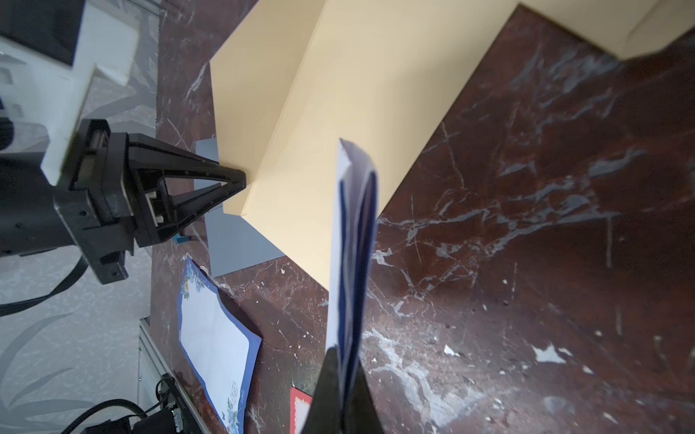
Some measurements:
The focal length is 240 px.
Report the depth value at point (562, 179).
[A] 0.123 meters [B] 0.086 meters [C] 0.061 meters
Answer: A
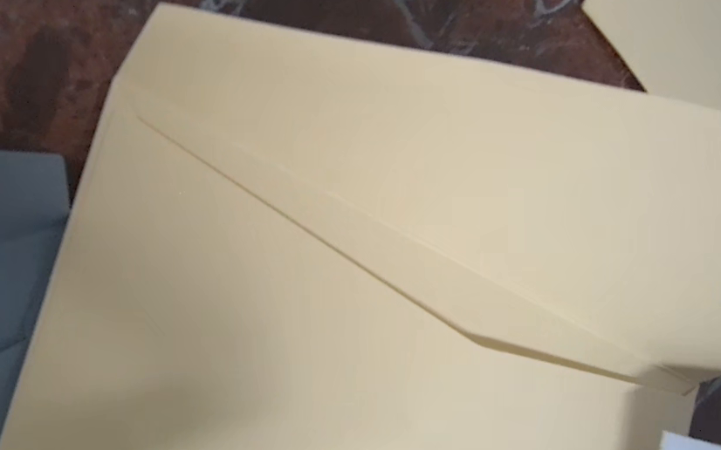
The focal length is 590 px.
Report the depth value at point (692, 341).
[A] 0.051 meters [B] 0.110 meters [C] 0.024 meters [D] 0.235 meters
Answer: D
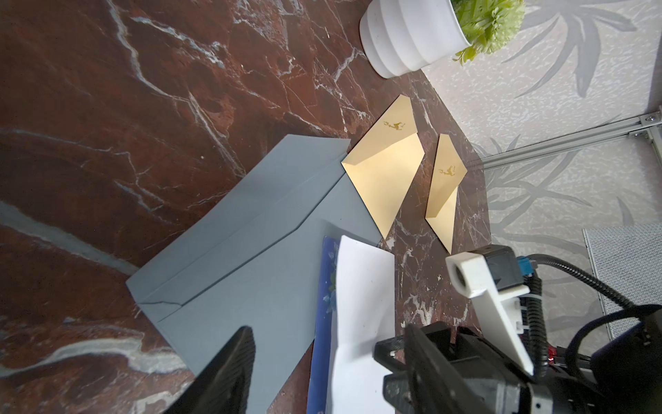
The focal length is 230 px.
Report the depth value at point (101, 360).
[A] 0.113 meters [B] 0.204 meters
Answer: A
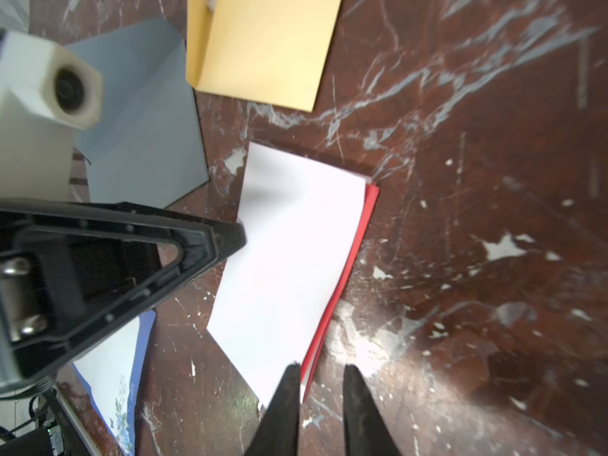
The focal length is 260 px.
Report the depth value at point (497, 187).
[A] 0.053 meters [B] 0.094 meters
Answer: B
